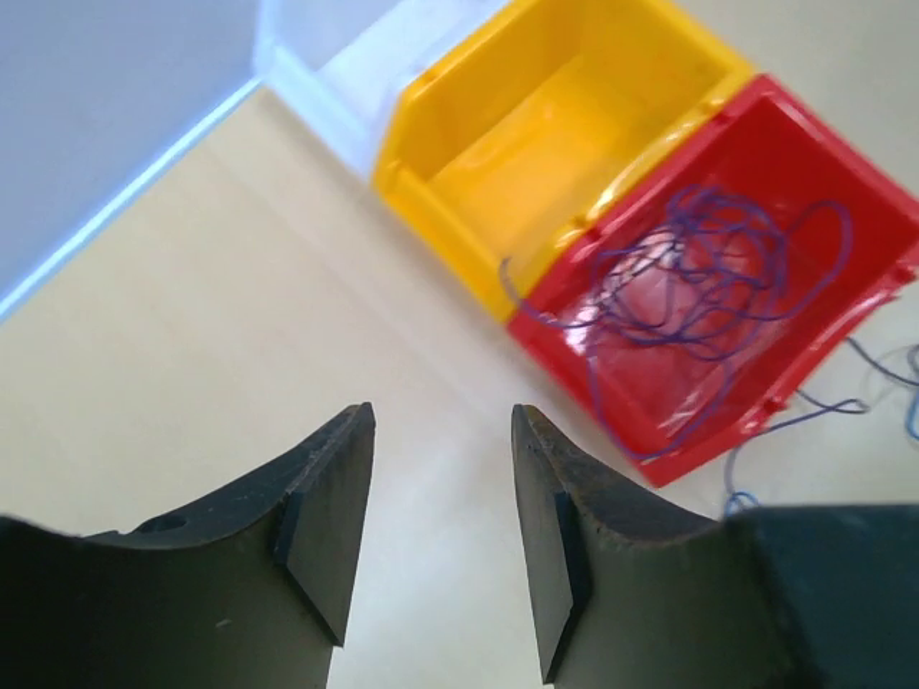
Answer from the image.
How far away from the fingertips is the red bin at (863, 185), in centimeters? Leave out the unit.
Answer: 24.9
